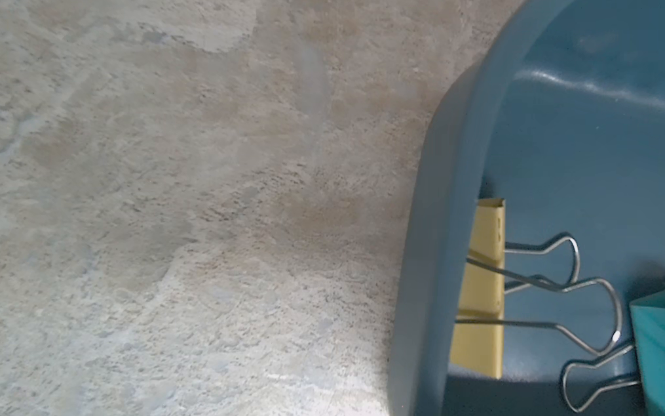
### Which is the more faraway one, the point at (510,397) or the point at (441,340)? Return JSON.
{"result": "point at (510,397)"}

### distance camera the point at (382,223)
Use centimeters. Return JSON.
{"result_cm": 14.0}

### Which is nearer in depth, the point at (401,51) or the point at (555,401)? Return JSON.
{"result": "point at (401,51)"}

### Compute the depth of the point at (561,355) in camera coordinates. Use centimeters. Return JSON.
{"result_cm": 15.0}

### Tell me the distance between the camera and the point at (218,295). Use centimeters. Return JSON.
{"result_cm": 14.1}

